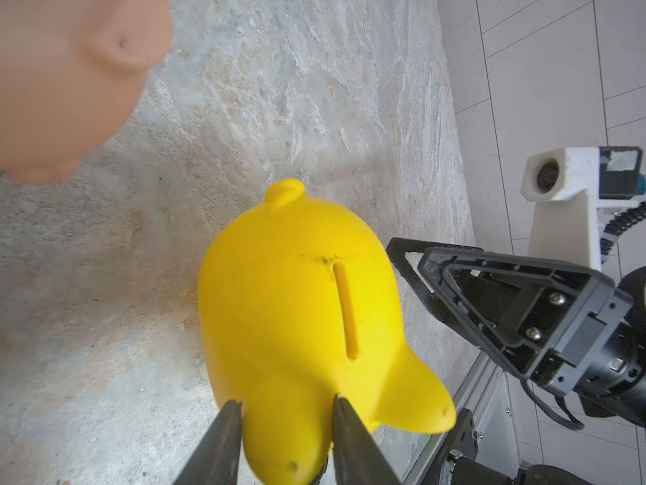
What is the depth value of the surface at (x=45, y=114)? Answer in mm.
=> 65 mm
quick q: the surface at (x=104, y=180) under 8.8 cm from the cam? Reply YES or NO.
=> NO
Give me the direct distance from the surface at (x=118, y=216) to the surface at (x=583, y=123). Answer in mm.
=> 636 mm
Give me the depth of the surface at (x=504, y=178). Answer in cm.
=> 54.9 cm
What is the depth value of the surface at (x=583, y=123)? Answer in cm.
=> 48.7 cm
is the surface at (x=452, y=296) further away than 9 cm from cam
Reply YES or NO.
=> YES
